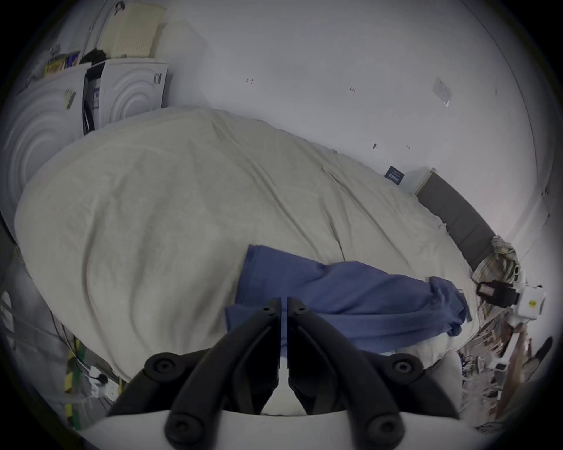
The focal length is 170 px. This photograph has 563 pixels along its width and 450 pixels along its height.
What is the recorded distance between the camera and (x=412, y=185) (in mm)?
1170

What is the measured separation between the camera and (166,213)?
0.724 ft

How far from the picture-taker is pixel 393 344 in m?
0.183

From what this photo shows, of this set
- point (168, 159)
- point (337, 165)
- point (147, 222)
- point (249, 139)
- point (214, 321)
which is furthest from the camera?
point (337, 165)

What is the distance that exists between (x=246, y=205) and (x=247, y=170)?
0.128m

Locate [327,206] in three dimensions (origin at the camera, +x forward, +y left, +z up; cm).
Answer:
(39.7, -11.2, 4.6)

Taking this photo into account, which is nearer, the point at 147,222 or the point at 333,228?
the point at 147,222

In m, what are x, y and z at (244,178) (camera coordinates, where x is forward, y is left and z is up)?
(0.355, 0.082, 0.103)

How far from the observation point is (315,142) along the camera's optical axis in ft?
3.476

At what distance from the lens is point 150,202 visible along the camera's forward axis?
220 mm

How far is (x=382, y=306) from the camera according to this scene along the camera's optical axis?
213 millimetres

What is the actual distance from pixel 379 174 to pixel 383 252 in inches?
37.06

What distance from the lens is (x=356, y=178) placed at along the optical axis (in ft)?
2.237

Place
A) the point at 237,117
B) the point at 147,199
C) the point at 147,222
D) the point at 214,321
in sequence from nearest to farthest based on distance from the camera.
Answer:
the point at 214,321 → the point at 147,222 → the point at 147,199 → the point at 237,117

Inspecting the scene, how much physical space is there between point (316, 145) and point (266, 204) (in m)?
0.771

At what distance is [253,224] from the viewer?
27.2 cm

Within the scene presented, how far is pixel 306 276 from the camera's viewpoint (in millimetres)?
213

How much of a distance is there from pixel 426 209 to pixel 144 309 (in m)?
1.499

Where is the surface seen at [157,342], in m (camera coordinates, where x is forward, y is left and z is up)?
(0.114, 0.131, -0.124)

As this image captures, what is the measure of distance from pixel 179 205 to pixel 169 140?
306mm

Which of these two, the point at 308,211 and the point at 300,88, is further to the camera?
the point at 300,88

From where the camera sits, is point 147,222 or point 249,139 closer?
point 147,222

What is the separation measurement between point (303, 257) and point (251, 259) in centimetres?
8.5
